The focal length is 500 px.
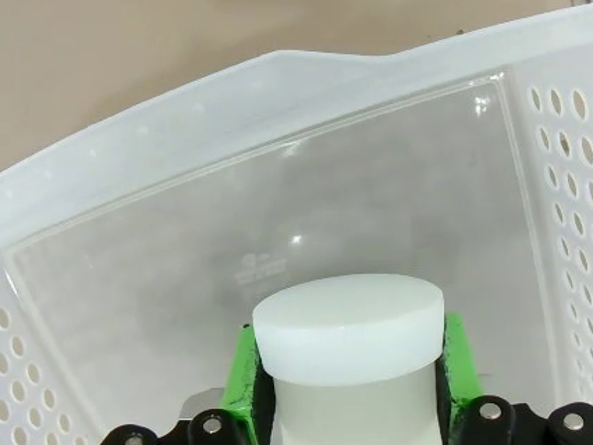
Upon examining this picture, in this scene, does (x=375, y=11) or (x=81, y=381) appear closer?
(x=375, y=11)

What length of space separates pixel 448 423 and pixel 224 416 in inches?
2.08

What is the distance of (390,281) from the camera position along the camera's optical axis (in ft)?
0.488

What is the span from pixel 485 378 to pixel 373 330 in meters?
0.084

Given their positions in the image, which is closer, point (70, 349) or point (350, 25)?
point (350, 25)

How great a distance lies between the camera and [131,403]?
7.28 inches

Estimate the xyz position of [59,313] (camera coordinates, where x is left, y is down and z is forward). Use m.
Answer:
(0.090, 0.033, 0.175)

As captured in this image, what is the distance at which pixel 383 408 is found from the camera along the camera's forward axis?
12.0 cm

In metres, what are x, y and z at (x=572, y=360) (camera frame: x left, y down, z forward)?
(-0.104, 0.053, 0.166)

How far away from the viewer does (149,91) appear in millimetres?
152

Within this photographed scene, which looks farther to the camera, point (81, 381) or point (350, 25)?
point (81, 381)

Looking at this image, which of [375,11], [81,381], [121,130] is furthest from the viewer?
[81,381]

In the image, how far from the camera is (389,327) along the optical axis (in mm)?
120

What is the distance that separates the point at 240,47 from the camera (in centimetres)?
14.7

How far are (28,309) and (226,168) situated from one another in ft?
0.317

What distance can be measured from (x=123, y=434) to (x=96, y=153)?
0.061 meters

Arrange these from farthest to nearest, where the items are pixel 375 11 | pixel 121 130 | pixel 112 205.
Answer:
pixel 112 205
pixel 375 11
pixel 121 130

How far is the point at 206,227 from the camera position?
164mm

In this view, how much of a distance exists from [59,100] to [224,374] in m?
0.113

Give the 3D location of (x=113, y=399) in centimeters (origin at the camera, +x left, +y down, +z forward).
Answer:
(7.4, 7.0, 18.5)

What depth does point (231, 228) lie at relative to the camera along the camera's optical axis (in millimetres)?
163

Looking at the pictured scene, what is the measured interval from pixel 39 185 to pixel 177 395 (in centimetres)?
12.3

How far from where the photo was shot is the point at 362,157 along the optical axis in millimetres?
155
